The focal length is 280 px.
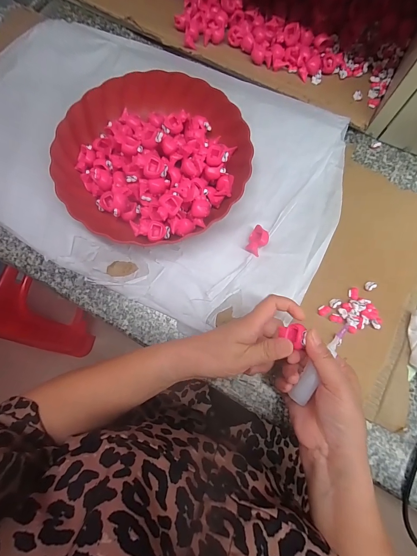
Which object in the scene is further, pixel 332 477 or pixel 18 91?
pixel 18 91

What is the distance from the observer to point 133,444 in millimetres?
226

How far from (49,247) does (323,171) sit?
379mm

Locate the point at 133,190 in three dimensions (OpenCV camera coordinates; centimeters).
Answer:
(-9.2, -10.8, 35.1)

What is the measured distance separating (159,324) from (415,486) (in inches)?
13.47

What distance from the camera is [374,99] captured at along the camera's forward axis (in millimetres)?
418

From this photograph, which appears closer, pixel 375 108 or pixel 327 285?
pixel 327 285

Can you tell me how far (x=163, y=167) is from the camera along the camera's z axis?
1.084 feet

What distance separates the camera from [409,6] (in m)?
0.42

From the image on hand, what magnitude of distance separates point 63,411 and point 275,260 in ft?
0.94

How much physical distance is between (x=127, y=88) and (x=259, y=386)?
0.43m

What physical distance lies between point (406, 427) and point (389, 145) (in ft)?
1.26

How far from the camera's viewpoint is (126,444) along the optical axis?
0.22 meters

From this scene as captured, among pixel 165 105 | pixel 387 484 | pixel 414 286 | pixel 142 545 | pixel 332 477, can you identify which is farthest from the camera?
pixel 165 105

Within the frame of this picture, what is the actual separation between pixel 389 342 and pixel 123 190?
37.7 cm

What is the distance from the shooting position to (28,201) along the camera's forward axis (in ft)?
1.24

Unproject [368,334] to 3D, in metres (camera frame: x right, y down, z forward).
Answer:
(0.197, 0.069, 0.349)

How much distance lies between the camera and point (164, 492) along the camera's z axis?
0.666 ft

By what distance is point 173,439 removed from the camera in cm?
25.6

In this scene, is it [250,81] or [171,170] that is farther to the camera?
[250,81]

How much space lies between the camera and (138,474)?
0.645ft

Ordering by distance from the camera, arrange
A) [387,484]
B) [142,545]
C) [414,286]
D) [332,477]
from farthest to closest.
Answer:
[414,286] > [387,484] > [332,477] > [142,545]

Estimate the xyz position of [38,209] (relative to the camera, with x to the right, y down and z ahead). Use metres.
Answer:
(-0.223, -0.090, 0.373)
